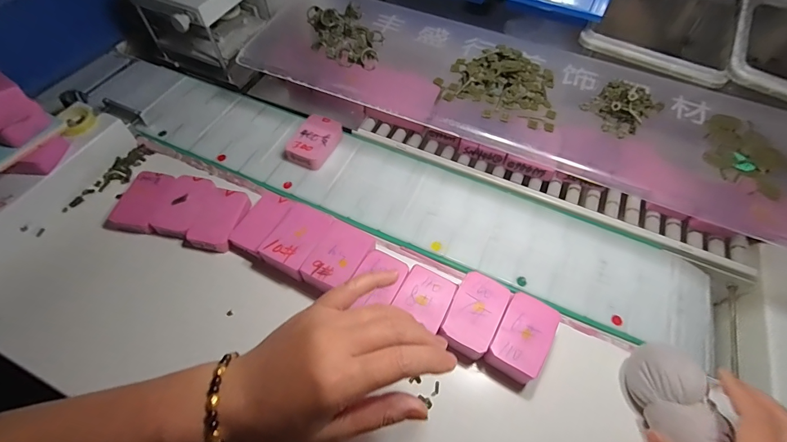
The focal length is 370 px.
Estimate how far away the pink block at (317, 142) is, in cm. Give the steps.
Edges: (331, 119), (297, 164)
Physical size ≈ 7.0 cm
Apparent size = √((331 - 297)² + (164 - 119)²) = 56 px
Distance from the camera = focal length × physical size / apparent size = 370 × 7.0 / 56 = 46.2 cm
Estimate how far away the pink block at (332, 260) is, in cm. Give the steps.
Edges: (357, 228), (314, 286)
Physical size ≈ 7.4 cm
Apparent size = √((357 - 314)² + (286 - 228)²) = 72 px
Distance from the camera = focal length × physical size / apparent size = 370 × 7.4 / 72 = 38.0 cm
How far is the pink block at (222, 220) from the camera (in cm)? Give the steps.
Edges: (233, 190), (203, 249)
Physical size ≈ 7.3 cm
Apparent size = √((233 - 203)² + (249 - 190)²) = 66 px
Distance from the camera = focal length × physical size / apparent size = 370 × 7.3 / 66 = 40.9 cm
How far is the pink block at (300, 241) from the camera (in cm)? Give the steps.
Edges: (311, 207), (277, 268)
Physical size ≈ 7.4 cm
Apparent size = √((311 - 277)² + (268 - 207)²) = 70 px
Distance from the camera = focal length × physical size / apparent size = 370 × 7.4 / 70 = 39.1 cm
